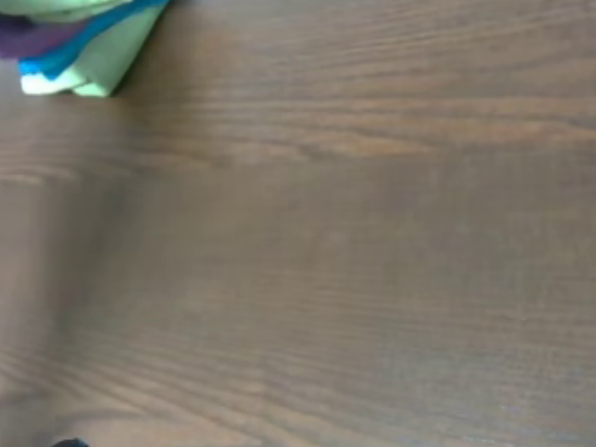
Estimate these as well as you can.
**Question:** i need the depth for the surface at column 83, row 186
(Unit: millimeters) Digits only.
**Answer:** 545

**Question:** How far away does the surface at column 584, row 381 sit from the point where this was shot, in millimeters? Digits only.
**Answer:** 242

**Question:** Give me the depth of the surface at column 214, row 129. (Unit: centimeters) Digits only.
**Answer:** 47.1

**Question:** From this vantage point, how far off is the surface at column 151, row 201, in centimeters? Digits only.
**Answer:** 47.9

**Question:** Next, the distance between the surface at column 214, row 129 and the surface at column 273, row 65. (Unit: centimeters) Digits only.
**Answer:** 6.6

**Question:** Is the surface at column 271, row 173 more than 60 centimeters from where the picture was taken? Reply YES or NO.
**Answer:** NO

